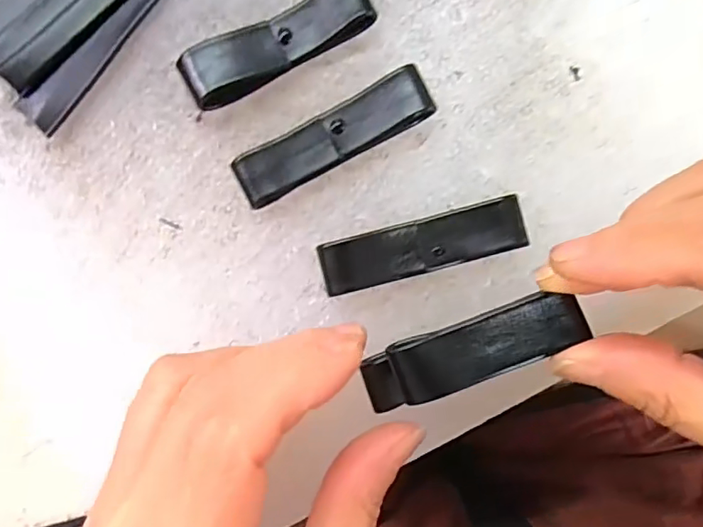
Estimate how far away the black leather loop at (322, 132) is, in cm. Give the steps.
Edges: (241, 187), (425, 86)
Physical size ≈ 6.6 cm
Size in pixels = √((425 - 241)² + (187 - 86)²) = 210 px
Focal length ≈ 550 px
Distance from the camera = focal length × physical size / size in pixels = 550 × 6.6 / 210 = 17.3 cm
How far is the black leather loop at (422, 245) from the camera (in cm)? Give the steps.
Edges: (322, 272), (523, 218)
Physical size ≈ 6.5 cm
Size in pixels = √((523 - 322)² + (272 - 218)²) = 208 px
Distance from the camera = focal length × physical size / size in pixels = 550 × 6.5 / 208 = 17.2 cm
